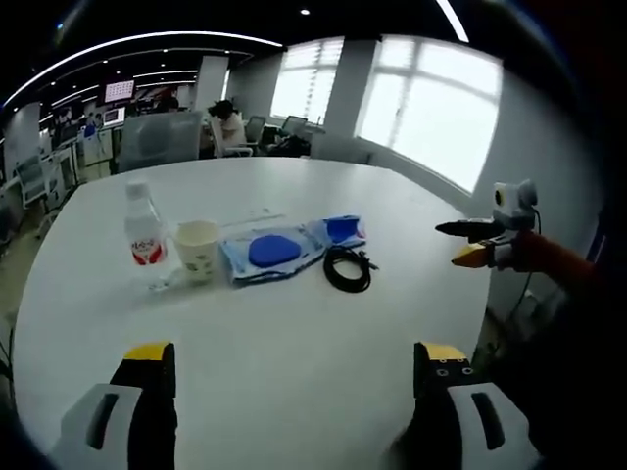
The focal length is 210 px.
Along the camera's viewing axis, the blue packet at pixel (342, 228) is 0.515 m out.
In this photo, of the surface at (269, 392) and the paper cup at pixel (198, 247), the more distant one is the paper cup at pixel (198, 247).
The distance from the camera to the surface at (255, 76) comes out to 3.898 m.
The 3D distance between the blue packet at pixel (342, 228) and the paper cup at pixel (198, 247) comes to 0.349 m.
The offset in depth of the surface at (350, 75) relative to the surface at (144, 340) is 1.997 m.
